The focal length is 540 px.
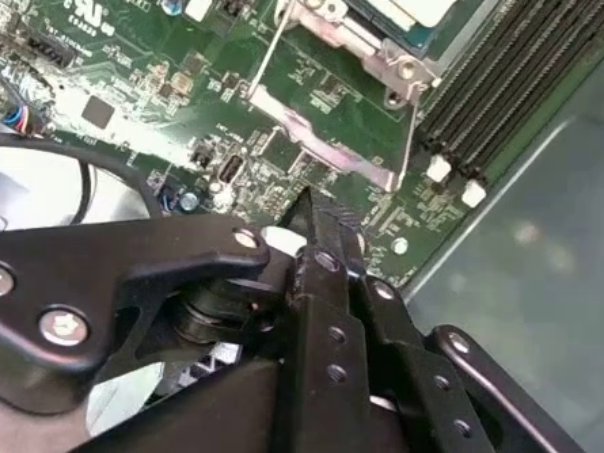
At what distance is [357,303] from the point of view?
5.25 inches

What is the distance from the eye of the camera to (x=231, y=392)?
0.261 feet

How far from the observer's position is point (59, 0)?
0.21 metres

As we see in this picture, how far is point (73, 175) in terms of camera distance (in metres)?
0.25

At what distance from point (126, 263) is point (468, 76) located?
185 millimetres

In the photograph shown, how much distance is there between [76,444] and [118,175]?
0.570ft

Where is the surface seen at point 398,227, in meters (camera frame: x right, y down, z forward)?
(0.045, 0.001, 0.258)

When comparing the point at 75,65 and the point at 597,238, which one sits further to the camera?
the point at 75,65

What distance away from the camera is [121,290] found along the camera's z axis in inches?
3.35

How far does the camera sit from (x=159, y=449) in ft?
0.21

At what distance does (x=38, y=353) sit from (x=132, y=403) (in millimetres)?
131

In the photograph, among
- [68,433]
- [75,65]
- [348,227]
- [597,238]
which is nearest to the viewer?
[68,433]

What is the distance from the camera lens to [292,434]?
0.07 metres

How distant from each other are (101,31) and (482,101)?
0.16 metres

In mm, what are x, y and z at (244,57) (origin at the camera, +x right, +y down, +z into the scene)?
(-23, -69, 222)

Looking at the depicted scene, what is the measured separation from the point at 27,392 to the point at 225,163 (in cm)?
16.8

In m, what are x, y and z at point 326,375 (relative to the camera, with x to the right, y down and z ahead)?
(0.004, 0.023, 0.084)

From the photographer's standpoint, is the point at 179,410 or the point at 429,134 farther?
the point at 429,134

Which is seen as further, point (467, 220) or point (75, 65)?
point (467, 220)

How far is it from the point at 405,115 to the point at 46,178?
0.17 meters

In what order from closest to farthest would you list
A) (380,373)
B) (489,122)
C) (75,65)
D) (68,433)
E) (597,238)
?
1. (68,433)
2. (380,373)
3. (597,238)
4. (75,65)
5. (489,122)

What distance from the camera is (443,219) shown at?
258 millimetres

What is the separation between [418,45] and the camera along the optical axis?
0.22m
